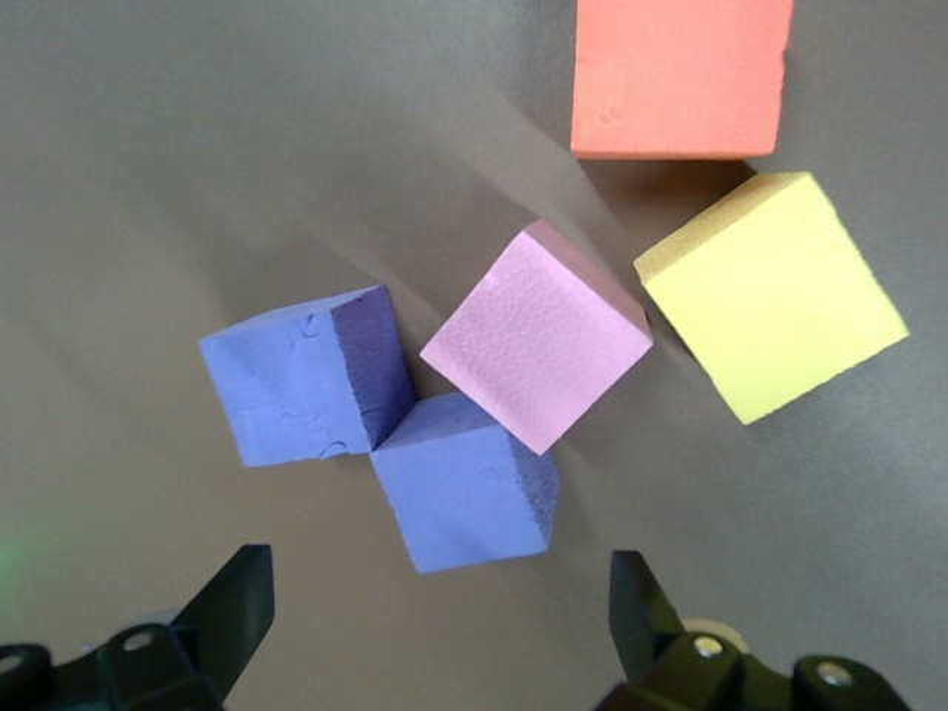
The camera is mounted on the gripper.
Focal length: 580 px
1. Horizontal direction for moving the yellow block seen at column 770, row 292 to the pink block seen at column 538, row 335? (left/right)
left
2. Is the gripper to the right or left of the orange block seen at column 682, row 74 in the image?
left
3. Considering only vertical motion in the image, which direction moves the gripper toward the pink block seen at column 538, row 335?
up
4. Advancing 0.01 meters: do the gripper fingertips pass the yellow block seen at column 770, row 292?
No
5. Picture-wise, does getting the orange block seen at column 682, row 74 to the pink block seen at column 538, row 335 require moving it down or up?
down
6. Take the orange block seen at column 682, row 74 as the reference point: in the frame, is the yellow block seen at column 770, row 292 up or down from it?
down
